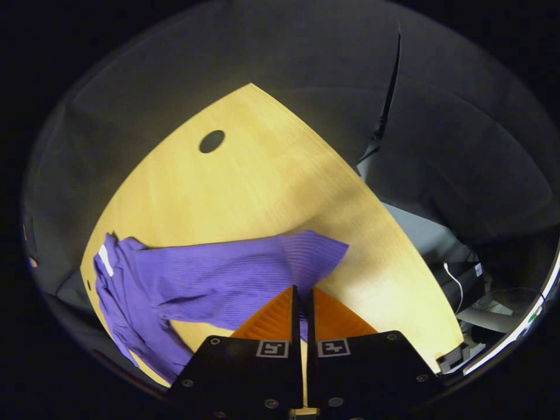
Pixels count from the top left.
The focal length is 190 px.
[request] How far is the garment seen at (x=155, y=285) from the table seen at (x=248, y=186) (inches)?
[reply] Best guess: 10.0 in.
[request] Which is further into the scene, point (x=203, y=212) or point (x=341, y=136)?
[reply] Point (x=341, y=136).
[request] What distance separates the table seen at (x=248, y=186) from the camera (inches)?
[reply] Somewhere near 10.1 in.
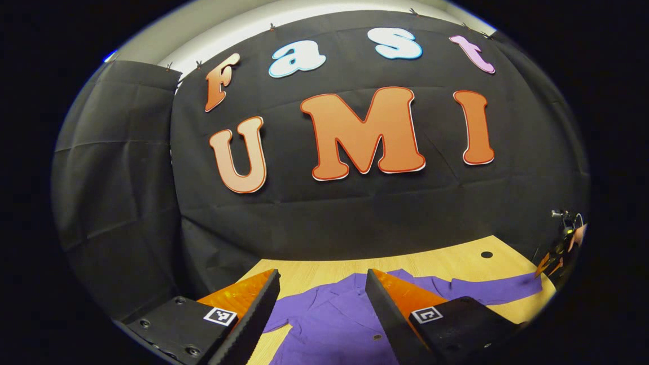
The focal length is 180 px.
[request] How far is the wooden table seen at (x=450, y=260) from the purple garment seen at (x=337, y=330) (inches)?
[reply] Best guess: 20.5 in.
[request] Which is further into the scene, the wooden table seen at (x=450, y=260) or the purple garment seen at (x=337, y=330)?
[reply] The wooden table.
[request] What distance separates point (x=290, y=203) from the camera (inches)?
[reply] Somewhere near 27.3 in.
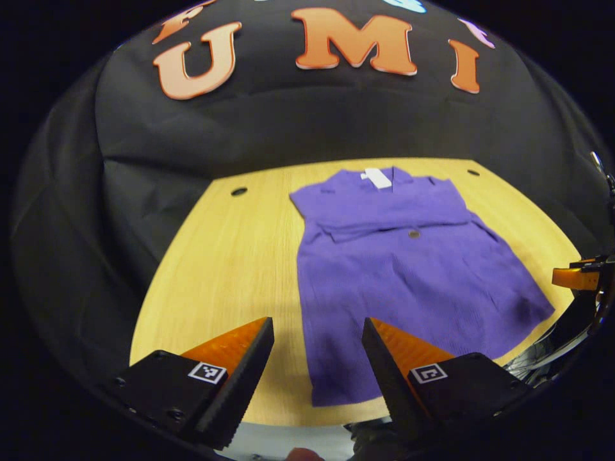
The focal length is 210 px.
[request] How far is the purple garment seen at (x=405, y=268) from the wooden table seen at (x=226, y=256) (inches)?
[reply] Best guess: 13.4 in.
[request] Which is further into the scene, the wooden table seen at (x=226, y=256) or point (x=284, y=351)?
[reply] The wooden table seen at (x=226, y=256).
[request] What distance separates point (x=423, y=121) from the camera (inches)?
[reply] Somewhere near 21.3 in.
